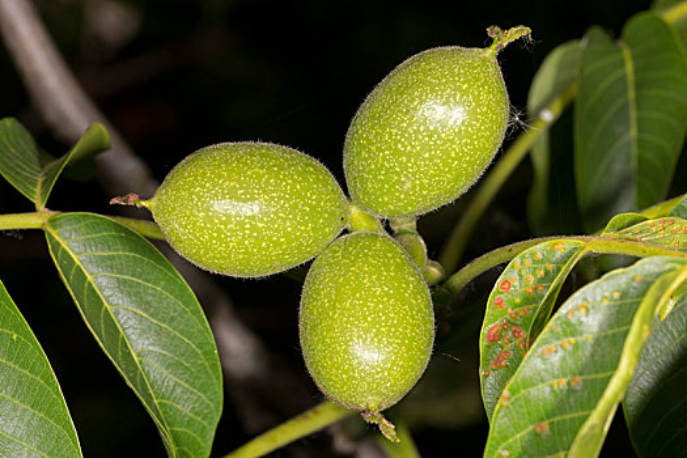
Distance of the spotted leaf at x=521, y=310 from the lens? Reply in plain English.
Seen from the camera, the spotted leaf at x=521, y=310 lies at a depth of 194 mm.
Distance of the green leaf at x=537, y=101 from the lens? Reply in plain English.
Seen from the camera, the green leaf at x=537, y=101 lies at a depth of 306 mm.
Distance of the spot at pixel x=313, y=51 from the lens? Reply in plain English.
Seen from the camera, the spot at pixel x=313, y=51 lies at a depth of 394 mm.
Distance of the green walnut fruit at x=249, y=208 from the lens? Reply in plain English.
Seen from the camera, the green walnut fruit at x=249, y=208 lies at a depth of 210 mm.
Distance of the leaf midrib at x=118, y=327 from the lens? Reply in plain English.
Seen from the camera, the leaf midrib at x=118, y=327 lies at a depth of 213 mm.
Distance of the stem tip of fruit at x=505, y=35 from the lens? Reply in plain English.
Seen from the camera, the stem tip of fruit at x=505, y=35 lies at a depth of 212 mm.
